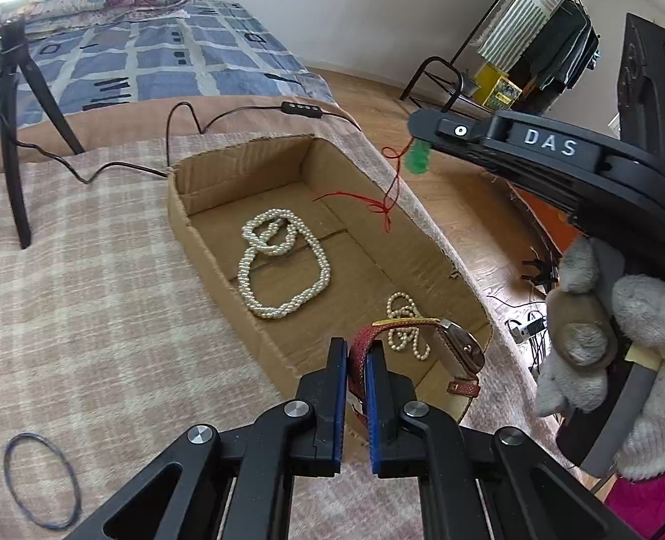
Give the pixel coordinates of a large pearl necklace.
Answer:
(277, 263)

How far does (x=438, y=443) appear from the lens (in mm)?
62

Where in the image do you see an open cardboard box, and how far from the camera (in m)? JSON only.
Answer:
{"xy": [181, 214], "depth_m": 0.187}

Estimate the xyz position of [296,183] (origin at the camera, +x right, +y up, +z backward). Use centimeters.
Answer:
(-4.0, 9.5, -33.3)

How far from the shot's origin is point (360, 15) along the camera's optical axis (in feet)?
4.137

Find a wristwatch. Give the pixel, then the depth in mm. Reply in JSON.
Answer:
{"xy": [459, 349], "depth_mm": 126}

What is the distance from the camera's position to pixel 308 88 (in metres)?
0.549

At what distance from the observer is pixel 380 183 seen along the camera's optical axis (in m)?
0.403

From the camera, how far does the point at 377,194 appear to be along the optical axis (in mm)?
289

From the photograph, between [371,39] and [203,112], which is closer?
[203,112]

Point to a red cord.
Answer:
(393, 189)

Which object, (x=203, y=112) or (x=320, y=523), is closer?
(x=320, y=523)

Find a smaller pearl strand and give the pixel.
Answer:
(406, 334)

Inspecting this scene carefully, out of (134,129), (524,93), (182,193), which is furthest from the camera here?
(524,93)

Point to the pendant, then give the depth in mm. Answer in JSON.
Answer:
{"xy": [418, 156], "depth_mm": 167}

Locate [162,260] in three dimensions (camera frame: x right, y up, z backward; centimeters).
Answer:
(-14.1, 0.8, -23.0)

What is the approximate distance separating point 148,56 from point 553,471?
2.484ft

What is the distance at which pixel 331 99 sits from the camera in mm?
562

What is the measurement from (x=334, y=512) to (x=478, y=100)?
217.5 centimetres

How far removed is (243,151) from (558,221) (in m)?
1.490

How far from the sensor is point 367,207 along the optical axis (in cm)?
30.1

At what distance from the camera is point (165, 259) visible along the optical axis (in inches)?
9.10

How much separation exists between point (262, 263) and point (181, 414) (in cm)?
13.9
